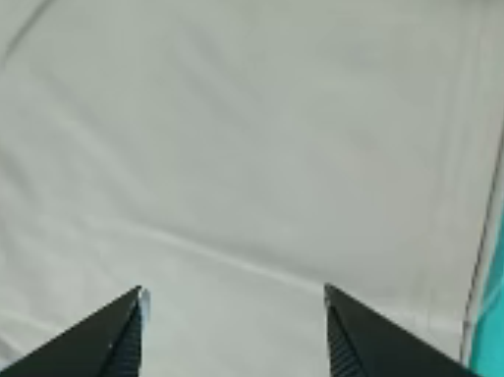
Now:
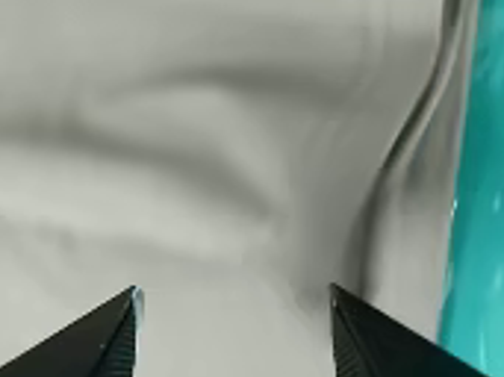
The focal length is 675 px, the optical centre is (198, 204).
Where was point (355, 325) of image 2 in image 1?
on the gripper
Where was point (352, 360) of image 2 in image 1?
on the gripper
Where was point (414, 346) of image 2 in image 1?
on the gripper
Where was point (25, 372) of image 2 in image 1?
on the gripper
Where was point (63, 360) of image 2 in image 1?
on the gripper
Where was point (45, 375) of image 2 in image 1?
on the gripper
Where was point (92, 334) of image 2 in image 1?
on the gripper
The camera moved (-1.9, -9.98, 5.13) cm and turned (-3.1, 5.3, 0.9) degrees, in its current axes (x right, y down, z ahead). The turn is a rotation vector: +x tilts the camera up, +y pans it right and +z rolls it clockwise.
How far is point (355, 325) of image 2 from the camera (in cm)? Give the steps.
Same point in image 1: it moves with the camera, so can't triangulate
Depth ≈ 15.4 cm
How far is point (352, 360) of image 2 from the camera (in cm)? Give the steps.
Same point in image 1: it moves with the camera, so can't triangulate
Depth ≈ 15.9 cm
